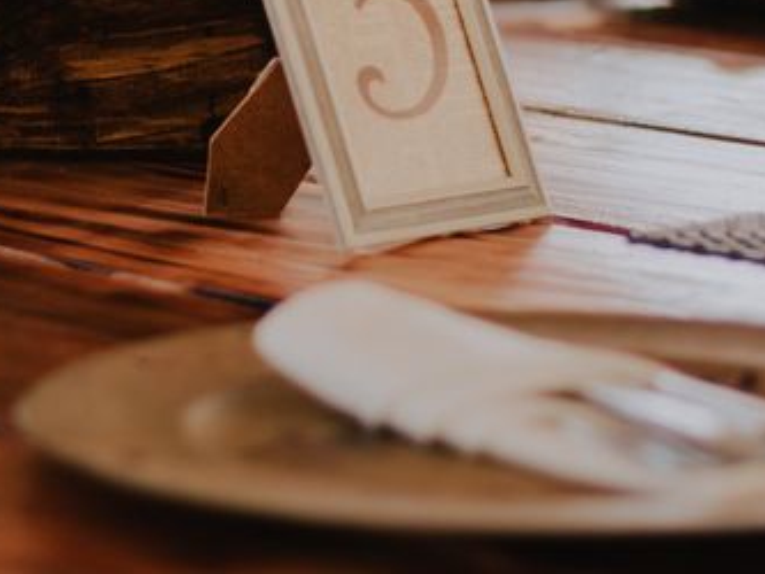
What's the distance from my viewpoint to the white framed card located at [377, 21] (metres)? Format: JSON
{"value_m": 1.466}

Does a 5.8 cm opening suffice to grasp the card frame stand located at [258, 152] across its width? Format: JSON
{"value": true}

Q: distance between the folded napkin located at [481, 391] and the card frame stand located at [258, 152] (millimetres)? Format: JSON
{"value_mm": 351}

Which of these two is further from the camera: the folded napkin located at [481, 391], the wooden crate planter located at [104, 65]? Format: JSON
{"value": "wooden crate planter"}

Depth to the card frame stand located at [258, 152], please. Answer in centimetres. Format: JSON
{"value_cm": 148.6}

